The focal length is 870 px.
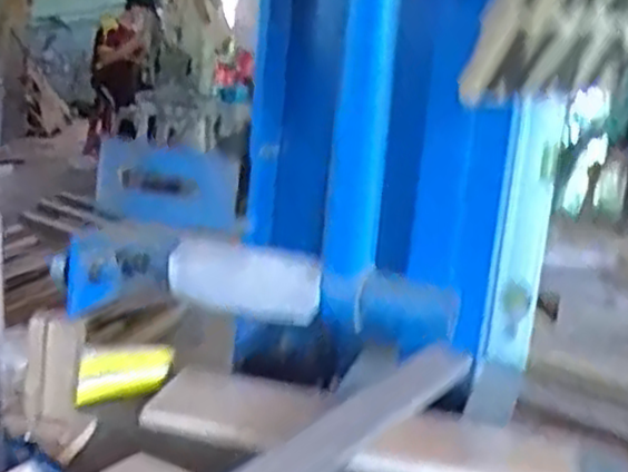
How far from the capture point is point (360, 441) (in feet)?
2.502

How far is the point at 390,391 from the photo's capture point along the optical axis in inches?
33.04

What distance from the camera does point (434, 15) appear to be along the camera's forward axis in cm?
73.2

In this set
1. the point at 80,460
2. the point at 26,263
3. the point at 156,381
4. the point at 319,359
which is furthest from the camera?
the point at 26,263

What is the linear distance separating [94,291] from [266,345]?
545 millimetres

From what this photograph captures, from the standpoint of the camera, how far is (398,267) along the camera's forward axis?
947 millimetres

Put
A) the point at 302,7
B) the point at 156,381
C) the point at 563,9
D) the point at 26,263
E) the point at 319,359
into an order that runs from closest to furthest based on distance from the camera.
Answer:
the point at 563,9 → the point at 156,381 → the point at 302,7 → the point at 319,359 → the point at 26,263

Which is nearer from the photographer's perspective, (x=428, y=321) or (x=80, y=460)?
(x=80, y=460)

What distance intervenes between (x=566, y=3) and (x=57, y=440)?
538 mm

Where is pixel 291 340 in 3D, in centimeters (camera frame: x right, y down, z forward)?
(-2.8, 12.7, 106.4)

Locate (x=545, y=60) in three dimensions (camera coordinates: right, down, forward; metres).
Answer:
(0.173, -0.131, 0.641)

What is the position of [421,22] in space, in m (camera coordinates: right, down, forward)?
(0.092, -0.182, 0.734)

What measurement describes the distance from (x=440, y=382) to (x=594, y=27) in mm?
391

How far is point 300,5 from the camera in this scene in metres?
0.957

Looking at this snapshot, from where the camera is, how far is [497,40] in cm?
61.2

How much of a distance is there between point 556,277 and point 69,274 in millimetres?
2486

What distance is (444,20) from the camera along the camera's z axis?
0.745 metres

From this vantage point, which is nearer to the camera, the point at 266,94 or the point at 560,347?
the point at 266,94

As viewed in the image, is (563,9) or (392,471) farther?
(392,471)

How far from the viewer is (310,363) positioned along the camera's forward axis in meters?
1.067

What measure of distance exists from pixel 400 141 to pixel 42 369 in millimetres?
386

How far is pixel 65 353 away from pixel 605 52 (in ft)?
1.658

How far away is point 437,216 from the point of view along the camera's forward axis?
0.923 metres
